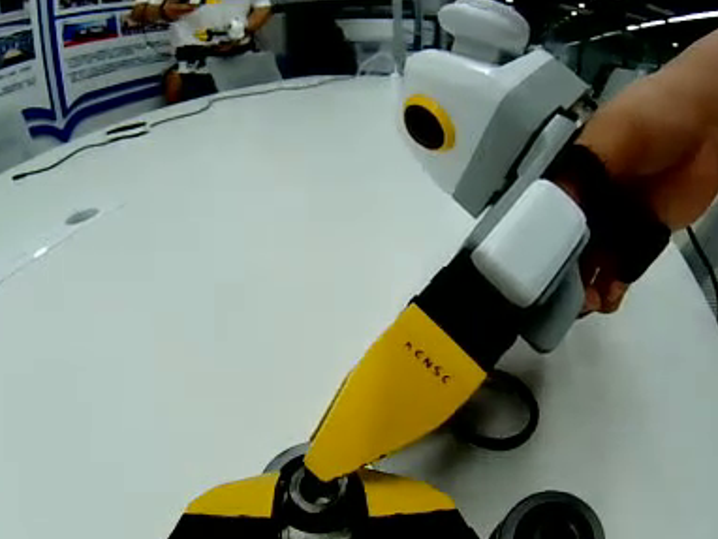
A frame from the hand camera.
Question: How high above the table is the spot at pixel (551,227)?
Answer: About 9.6 cm

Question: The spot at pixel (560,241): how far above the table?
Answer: About 9.3 cm

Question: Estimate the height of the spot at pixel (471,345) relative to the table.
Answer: About 6.3 cm

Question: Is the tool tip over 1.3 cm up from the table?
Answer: Yes

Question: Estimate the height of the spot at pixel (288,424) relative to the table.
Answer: About 0.0 cm

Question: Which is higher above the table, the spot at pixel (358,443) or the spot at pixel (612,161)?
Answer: The spot at pixel (612,161)

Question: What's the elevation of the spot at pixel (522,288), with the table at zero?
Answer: About 8.2 cm

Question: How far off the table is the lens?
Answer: About 14.1 cm

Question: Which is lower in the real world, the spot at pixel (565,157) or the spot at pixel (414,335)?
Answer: The spot at pixel (414,335)

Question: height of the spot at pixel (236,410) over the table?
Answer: About 0.0 cm

